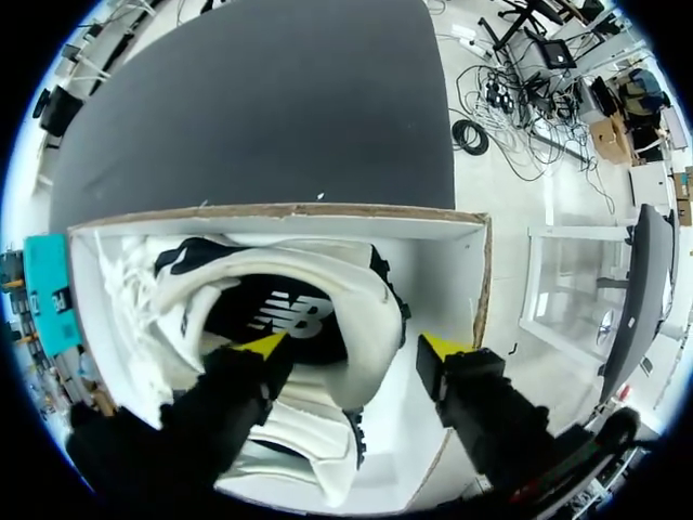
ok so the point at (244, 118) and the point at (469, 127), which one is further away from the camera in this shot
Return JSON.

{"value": "point at (469, 127)"}

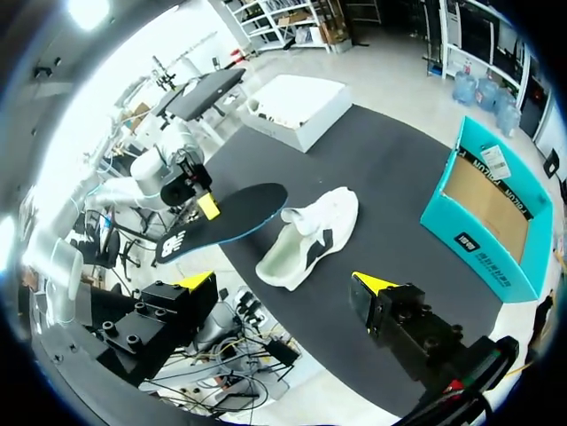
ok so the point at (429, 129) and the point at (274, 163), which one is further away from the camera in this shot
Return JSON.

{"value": "point at (429, 129)"}

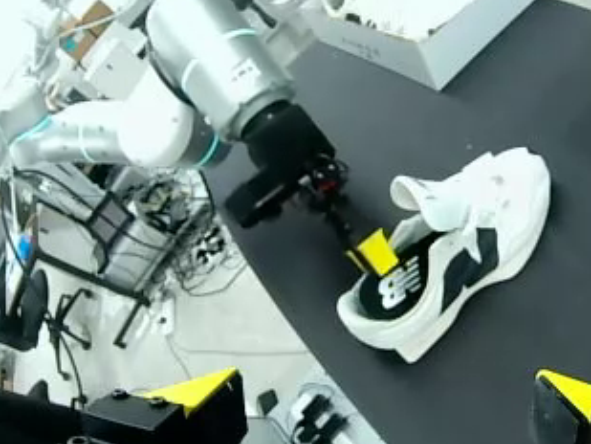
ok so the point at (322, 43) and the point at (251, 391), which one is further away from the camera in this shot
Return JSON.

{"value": "point at (251, 391)"}

